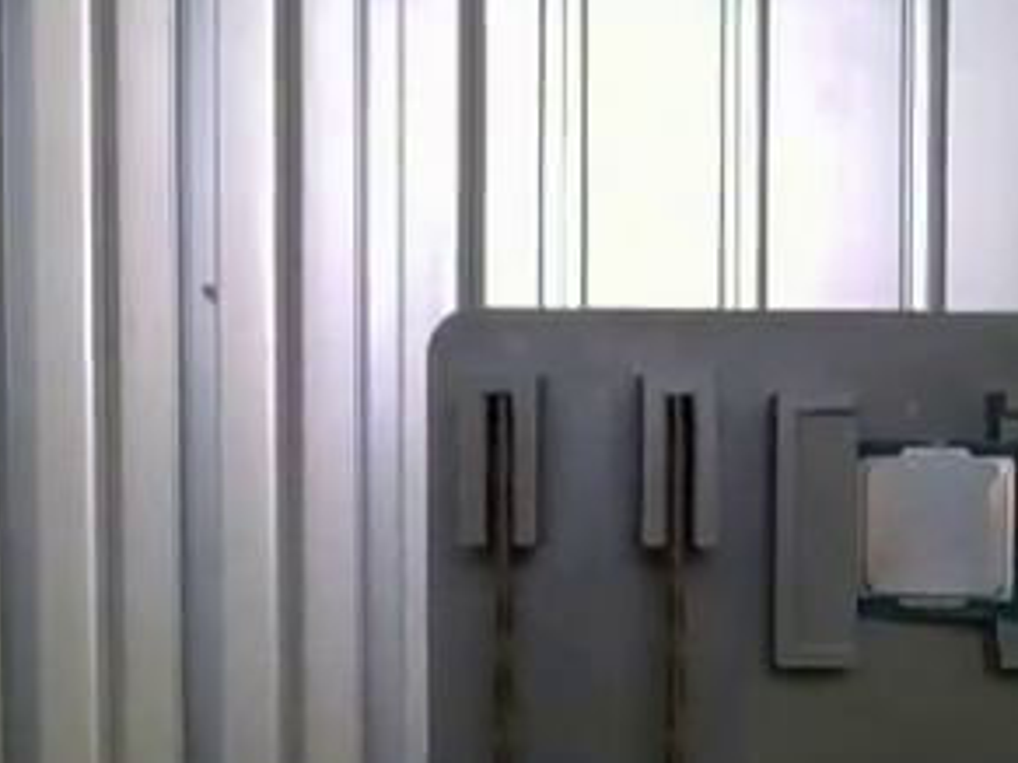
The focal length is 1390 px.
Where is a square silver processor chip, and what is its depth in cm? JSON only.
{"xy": [935, 502], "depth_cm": 28.7}
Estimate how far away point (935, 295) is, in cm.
30.0
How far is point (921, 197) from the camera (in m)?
0.30
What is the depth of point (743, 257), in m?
0.30
